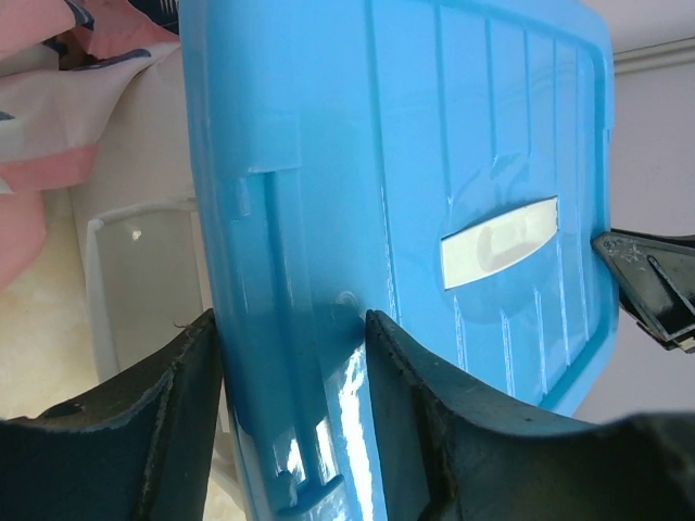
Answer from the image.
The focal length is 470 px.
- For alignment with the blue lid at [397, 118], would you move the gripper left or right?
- From what I can see, right.
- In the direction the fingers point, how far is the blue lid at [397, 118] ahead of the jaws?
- The blue lid at [397, 118]: 57 mm.
